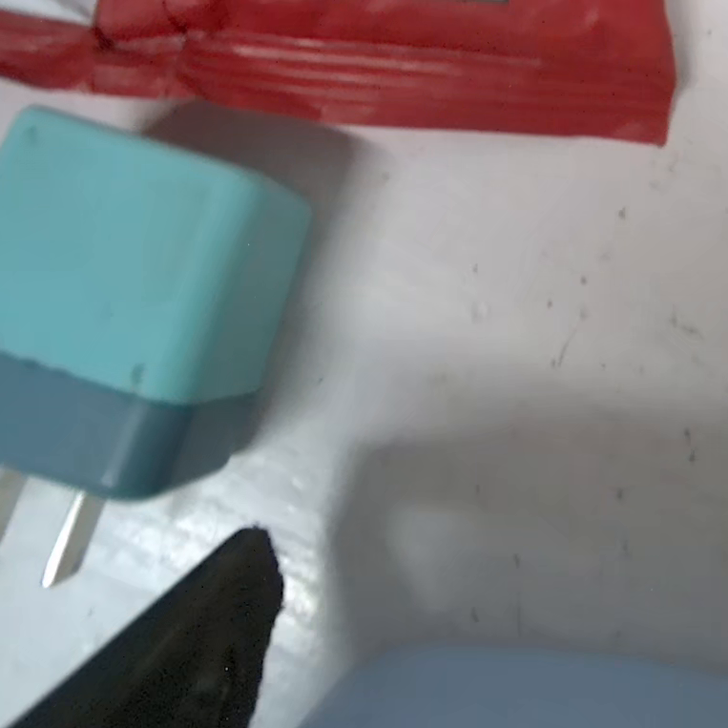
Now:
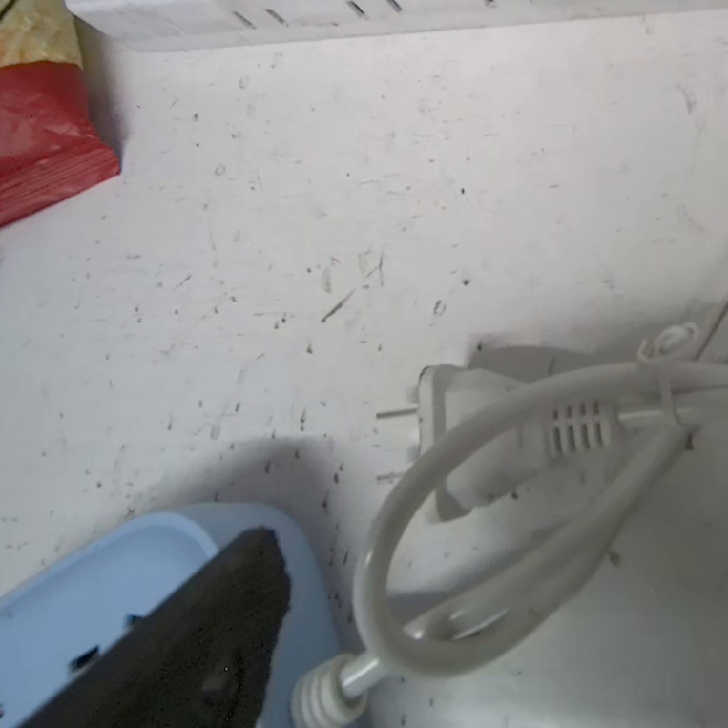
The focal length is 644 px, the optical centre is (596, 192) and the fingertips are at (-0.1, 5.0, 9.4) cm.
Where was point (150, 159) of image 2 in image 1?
[722, 147]
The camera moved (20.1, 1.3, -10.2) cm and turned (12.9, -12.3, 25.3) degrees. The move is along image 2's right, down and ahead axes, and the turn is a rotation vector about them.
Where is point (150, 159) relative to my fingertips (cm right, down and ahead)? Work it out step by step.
In image 1: (722, 147)
Lens distortion: small
Without the rotation = (722, 147) rotated by (-12.9, 12.3, -25.3) degrees = (868, 206)
Parallax in x = 868 - 150 = 718 px
Pixels from centre = 868 - 596 = 272 px
Depth = (focal length * move right - pixels from centre * move ahead) / parallax = (644 * 20.1 - 272 * (-10.2)) / 718 = (12944.4 - (-2774.4)) / 718 = 15718.8 / 718 = 21.9 cm
Right of the camera = (x - centre x) * depth / focal length = (150 - 596) * 21.9 / 644 = -15.2 cm
Down from the camera = (y - centre y) * depth / focal length = (159 - 192) * 21.9 / 644 = -1.1 cm
Offset = (right, down, depth) - fingertips = (-15.2, -1.1, 21.9) - (-0.1, 5.0, 9.4) = (-15.1, -6.1, 12.5) cm
Between the fingers? no
